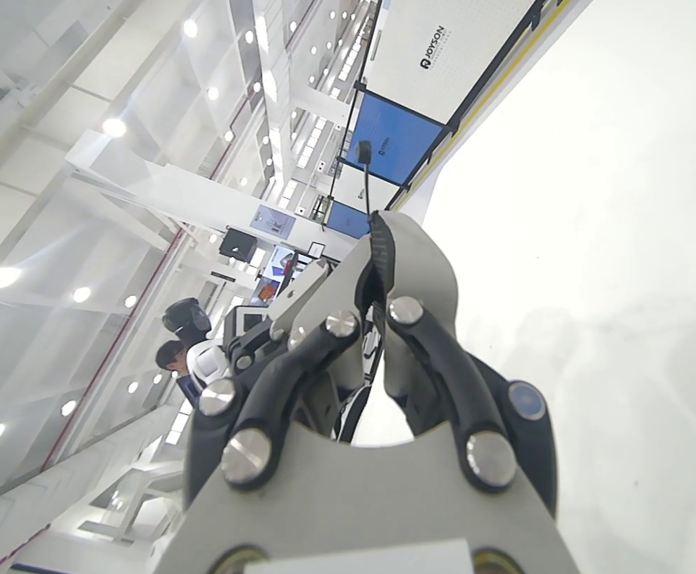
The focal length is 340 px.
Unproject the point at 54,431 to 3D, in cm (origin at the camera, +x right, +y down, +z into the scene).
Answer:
(-513.0, 245.7, 659.0)

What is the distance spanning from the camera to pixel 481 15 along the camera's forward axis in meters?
1.830

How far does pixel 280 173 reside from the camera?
6.702 metres

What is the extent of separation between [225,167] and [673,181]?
7333 mm

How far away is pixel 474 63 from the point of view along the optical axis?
7.121ft

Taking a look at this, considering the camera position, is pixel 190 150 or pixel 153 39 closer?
pixel 153 39

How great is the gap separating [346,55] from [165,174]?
455.1 centimetres

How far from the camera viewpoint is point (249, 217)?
5.251 metres

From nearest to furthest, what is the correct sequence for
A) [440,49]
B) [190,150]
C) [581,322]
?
[581,322] < [440,49] < [190,150]

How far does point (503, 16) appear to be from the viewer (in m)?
1.789

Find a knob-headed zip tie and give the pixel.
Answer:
[365,179]

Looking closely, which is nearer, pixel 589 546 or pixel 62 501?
pixel 589 546

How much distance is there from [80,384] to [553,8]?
8608 millimetres

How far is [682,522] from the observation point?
0.128 m

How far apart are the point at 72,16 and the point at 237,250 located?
3750mm

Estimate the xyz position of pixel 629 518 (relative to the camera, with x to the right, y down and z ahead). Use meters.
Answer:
(0.129, 0.104, 0.148)

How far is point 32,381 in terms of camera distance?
571.0 cm

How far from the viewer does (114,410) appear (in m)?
7.390
